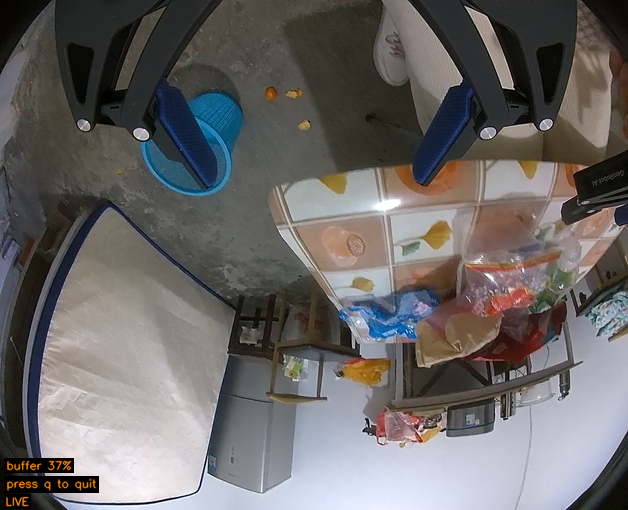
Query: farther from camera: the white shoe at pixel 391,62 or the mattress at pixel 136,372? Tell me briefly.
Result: The mattress, I'd say.
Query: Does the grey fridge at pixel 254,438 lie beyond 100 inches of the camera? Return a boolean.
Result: false
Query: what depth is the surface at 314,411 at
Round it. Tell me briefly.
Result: Its depth is about 81 inches.
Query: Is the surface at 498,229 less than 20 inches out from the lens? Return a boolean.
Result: true
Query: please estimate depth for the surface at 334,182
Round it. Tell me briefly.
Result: Approximately 9 inches.
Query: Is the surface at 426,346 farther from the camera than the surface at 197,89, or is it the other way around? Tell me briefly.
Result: The farther one is the surface at 197,89.
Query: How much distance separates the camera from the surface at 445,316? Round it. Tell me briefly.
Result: The depth is 12 inches.
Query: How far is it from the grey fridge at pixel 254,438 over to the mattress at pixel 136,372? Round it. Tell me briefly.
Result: It comes to 44 inches.
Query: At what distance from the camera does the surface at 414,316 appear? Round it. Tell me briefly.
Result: The surface at 414,316 sits about 15 inches away.
